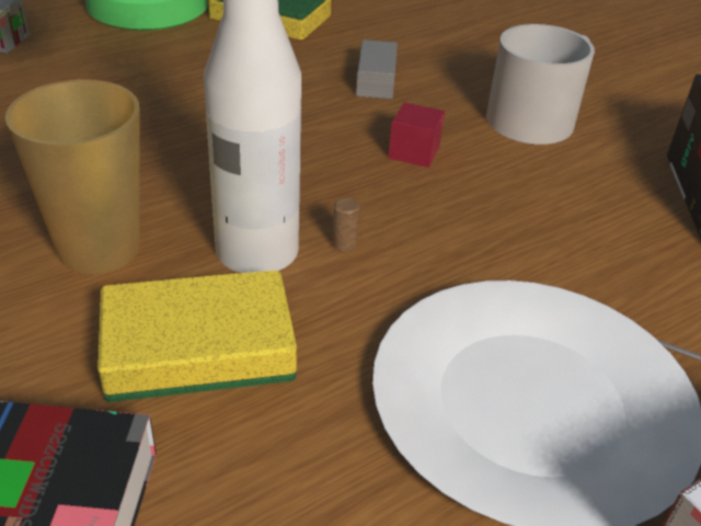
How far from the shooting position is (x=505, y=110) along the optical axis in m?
0.716

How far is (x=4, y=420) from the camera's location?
419 millimetres

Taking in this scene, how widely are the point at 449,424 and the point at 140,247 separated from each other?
25.9cm

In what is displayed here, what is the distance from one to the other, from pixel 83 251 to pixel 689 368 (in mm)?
401

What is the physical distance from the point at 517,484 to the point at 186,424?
18.7 cm

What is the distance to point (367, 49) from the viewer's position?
78.8 centimetres

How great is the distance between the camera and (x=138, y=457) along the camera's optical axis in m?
0.420

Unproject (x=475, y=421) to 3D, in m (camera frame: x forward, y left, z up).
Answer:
(0.475, -0.073, -0.092)

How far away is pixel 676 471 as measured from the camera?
445 millimetres

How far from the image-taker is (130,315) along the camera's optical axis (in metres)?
0.491

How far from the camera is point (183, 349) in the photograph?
0.472m

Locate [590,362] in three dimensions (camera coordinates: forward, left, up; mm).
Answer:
(517, -151, -62)

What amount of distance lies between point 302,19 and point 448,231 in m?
0.339

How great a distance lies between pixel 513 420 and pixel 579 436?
1.50 inches

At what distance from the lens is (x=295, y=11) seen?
842 mm

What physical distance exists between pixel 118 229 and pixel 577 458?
322 mm

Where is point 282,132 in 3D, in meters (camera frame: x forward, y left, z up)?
(0.503, 0.042, 0.081)

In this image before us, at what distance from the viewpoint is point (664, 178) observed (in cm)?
69.0
